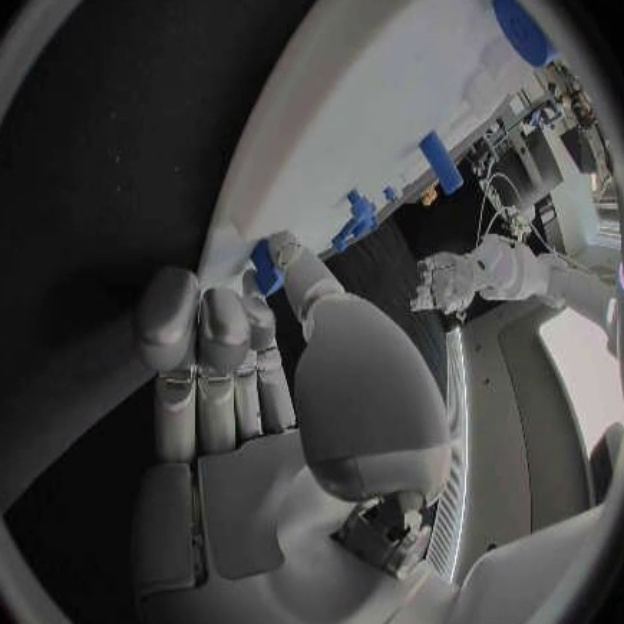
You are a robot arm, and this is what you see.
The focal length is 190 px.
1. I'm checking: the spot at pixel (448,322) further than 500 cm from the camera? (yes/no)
No
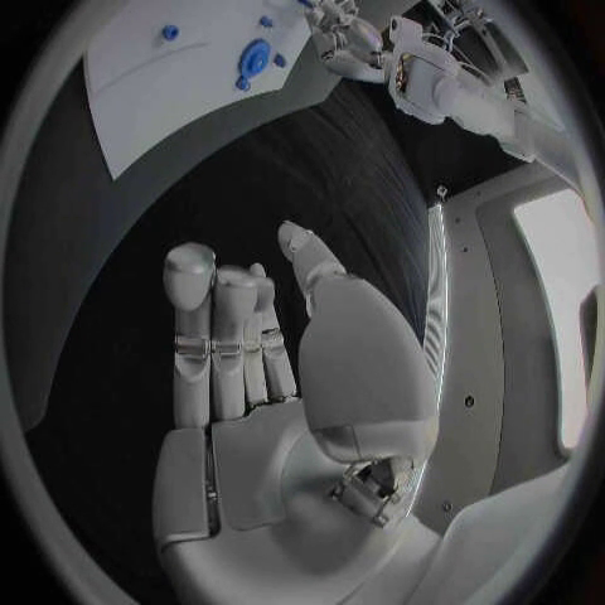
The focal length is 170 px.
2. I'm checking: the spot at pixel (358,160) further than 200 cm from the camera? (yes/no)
No
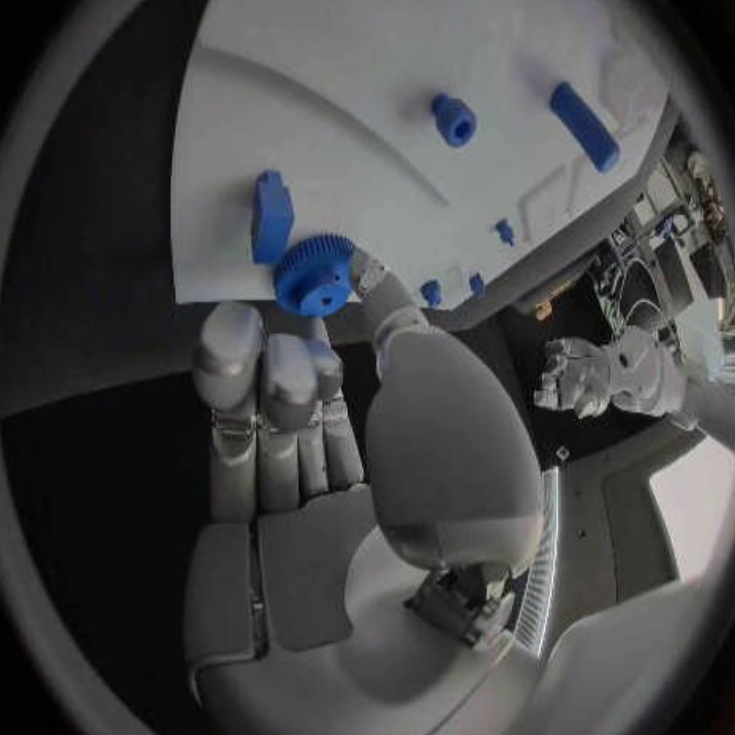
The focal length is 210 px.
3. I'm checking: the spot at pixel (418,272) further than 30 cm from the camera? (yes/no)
No
